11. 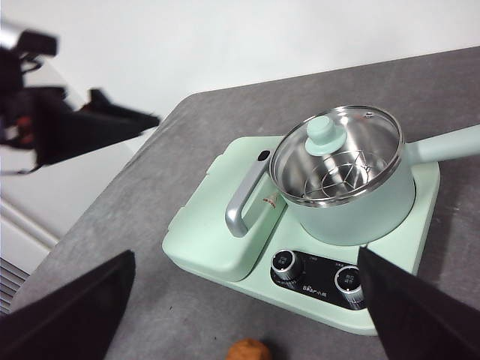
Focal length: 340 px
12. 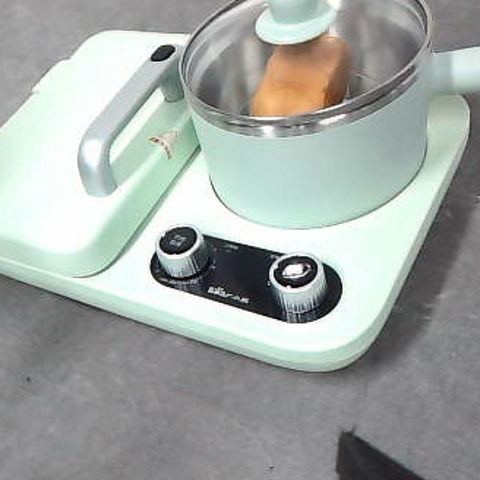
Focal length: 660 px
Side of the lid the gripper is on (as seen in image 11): left
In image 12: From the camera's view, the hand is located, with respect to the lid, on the left.
